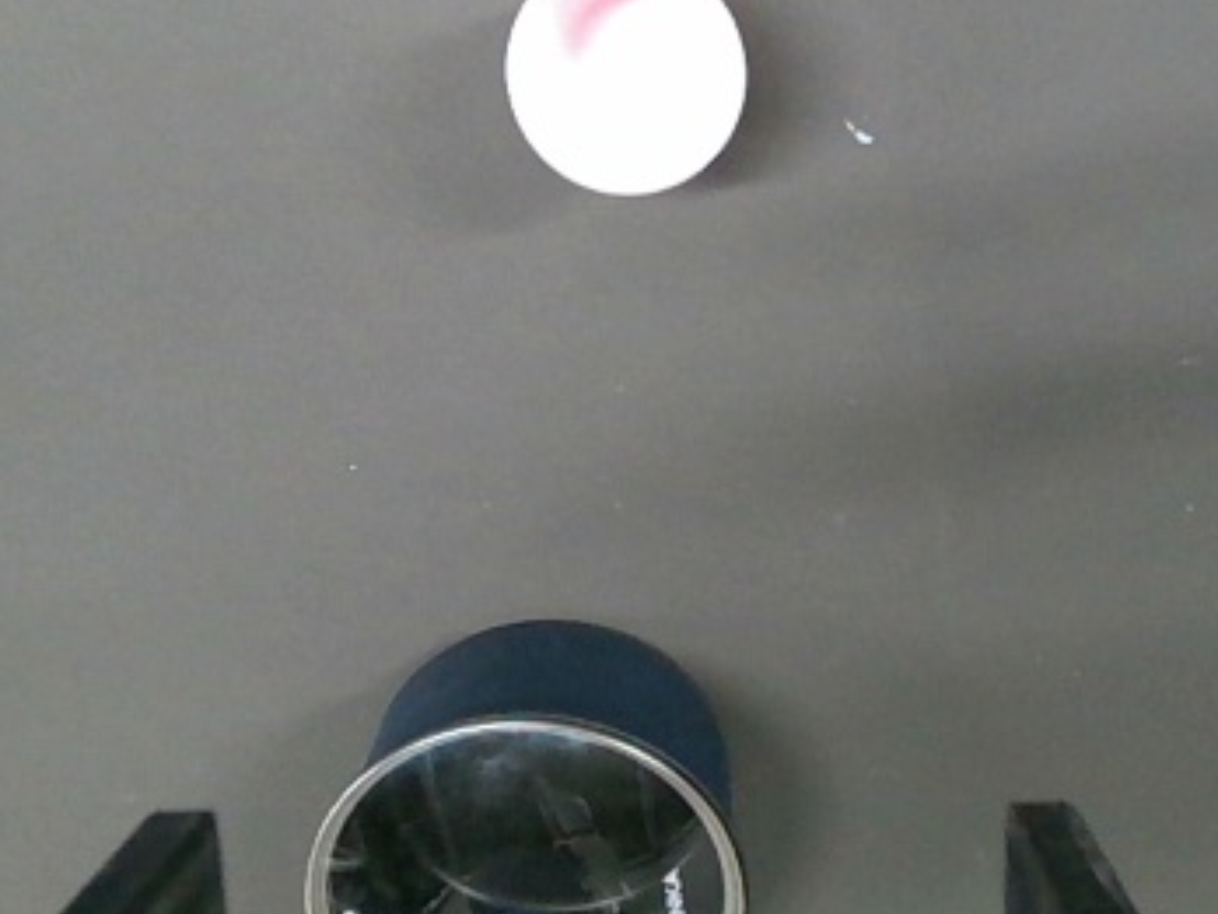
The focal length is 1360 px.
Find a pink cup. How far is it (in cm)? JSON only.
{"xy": [624, 75], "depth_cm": 44.9}
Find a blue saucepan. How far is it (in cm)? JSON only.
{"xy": [554, 842], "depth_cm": 55.5}
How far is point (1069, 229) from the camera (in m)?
0.53
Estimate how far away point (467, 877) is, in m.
0.56
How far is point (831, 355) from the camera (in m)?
0.55
